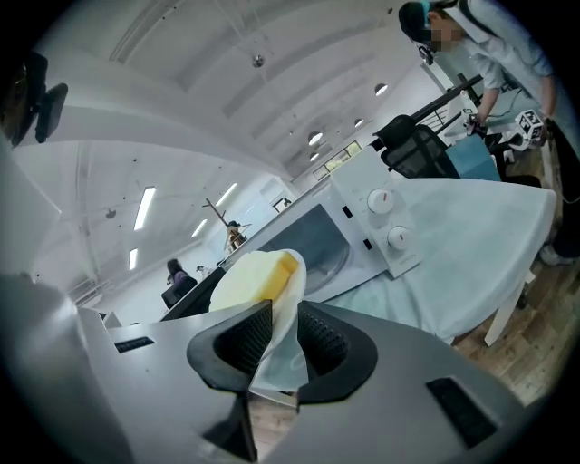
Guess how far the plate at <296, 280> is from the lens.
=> approximately 0.121 m
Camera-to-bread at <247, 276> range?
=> approximately 0.138 m
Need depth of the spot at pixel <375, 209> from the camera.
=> approximately 0.188 m
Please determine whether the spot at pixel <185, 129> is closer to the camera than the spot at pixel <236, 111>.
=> yes
